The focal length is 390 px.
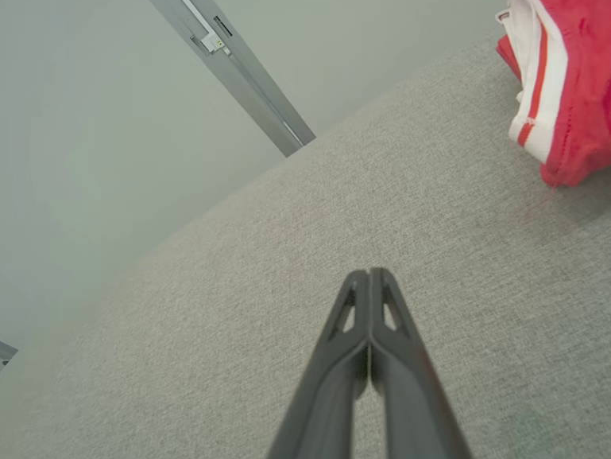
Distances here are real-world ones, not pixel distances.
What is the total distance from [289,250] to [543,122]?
0.606 feet

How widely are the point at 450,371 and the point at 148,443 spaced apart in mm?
203

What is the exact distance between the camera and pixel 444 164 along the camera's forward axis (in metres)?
0.244

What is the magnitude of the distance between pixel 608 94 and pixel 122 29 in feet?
1.974

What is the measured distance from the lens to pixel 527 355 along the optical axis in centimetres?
14.4

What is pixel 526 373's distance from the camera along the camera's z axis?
5.51 inches

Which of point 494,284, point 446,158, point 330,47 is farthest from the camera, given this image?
point 330,47

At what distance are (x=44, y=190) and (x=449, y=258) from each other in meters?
0.731

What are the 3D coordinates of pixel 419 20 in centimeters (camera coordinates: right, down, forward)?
(16.3, -29.9, 55.2)

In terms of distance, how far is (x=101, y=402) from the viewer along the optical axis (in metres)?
0.321

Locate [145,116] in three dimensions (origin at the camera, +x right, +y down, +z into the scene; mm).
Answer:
(-244, -172, 637)

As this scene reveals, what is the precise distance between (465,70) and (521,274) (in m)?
0.213

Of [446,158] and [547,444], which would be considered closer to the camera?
[547,444]

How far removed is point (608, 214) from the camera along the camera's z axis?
0.157 meters

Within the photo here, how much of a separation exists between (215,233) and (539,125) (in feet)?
0.998

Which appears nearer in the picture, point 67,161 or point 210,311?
point 210,311

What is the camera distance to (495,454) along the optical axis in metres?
0.130

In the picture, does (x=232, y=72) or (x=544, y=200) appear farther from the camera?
(x=232, y=72)

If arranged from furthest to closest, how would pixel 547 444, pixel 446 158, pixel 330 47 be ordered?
pixel 330 47 → pixel 446 158 → pixel 547 444

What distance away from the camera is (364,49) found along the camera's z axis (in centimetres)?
58.0

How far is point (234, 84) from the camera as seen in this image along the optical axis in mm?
611

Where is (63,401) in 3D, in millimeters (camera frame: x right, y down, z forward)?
(-217, 155, 365)

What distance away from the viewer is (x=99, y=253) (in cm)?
79.3
